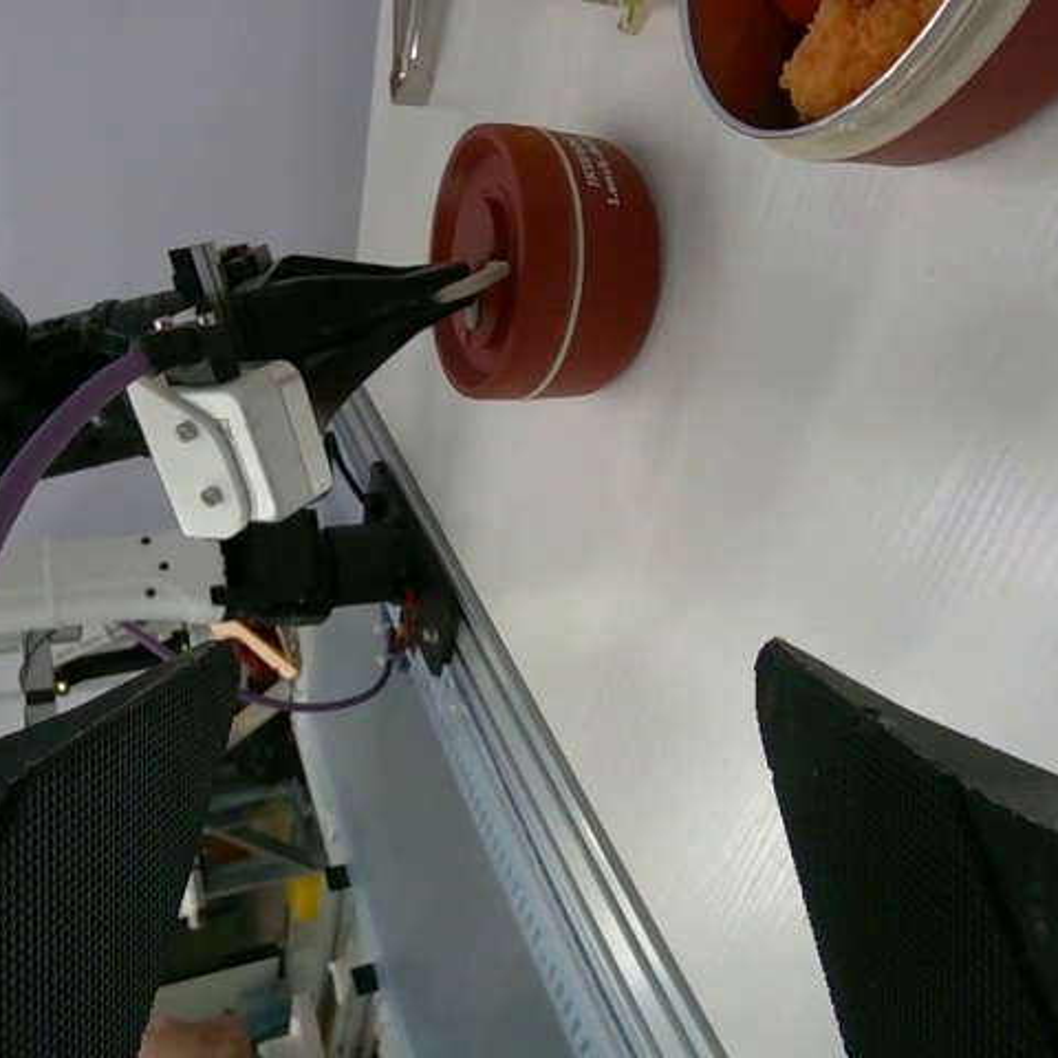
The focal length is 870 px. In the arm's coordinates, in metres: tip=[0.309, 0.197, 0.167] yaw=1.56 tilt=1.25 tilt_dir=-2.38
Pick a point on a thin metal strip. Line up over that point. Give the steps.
Thin metal strip: at (655, 1008)
Going straight down, the gripper lands at: (1048, 586)
Offset right in the image ≈ -0.174 m
Offset up in the image ≈ -0.232 m
Image right, in the arm's axes = (cos(yaw), sin(yaw)) = (cos(1.56), sin(1.56)) = (0.011, 1.000)
Image up, in the arm's axes = (-sin(yaw), cos(yaw)) = (-1.000, 0.011)
Move = offset right × image right + offset up × image up = -0.174 × (0.011, 1.000) + (-0.232) × (-1.000, 0.011) = (0.230, -0.177) m
Goal = tip + move = (0.309, 0.197) + (0.230, -0.177) = (0.539, 0.020) m
Distance to move = √(0.230² + (-0.177)²) = 0.290 m
Lined up before moving (within 0.02 m)? 0.290 ≥ 0.02, so no
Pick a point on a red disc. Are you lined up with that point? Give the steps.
Red disc: at (552, 203)
Going straight down, the gripper lands at: (1048, 586)
Offset right in the image ≈ -0.175 m
Offset up in the image ≈ 0.125 m
Image right, in the arm's axes = (cos(yaw), sin(yaw)) = (cos(1.56), sin(1.56)) = (0.011, 1.000)
Image up, in the arm's axes = (-sin(yaw), cos(yaw)) = (-1.000, 0.011)
Move = offset right × image right + offset up × image up = -0.175 × (0.011, 1.000) + 0.125 × (-1.000, 0.011) = (-0.127, -0.174) m
Goal = tip + move = (0.309, 0.197) + (-0.127, -0.174) = (0.182, 0.023) m
Distance to move = √((-0.127)² + (-0.174)²) = 0.215 m
Lined up (within 0.02 m)? 0.215 ≥ 0.02, so no
